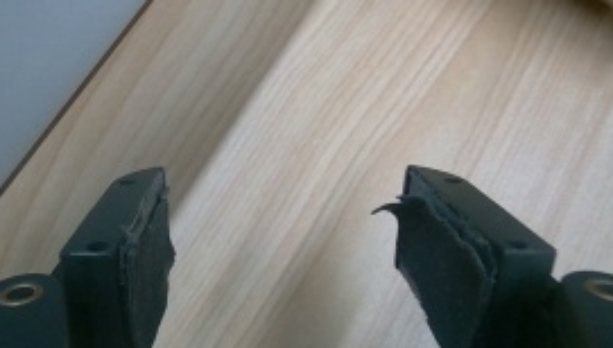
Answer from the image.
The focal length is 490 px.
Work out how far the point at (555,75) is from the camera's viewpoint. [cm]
16
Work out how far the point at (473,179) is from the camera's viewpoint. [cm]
14
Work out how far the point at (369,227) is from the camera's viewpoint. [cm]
14
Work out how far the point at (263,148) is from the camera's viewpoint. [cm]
14
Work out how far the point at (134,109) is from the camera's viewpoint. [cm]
14
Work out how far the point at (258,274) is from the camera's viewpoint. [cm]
13
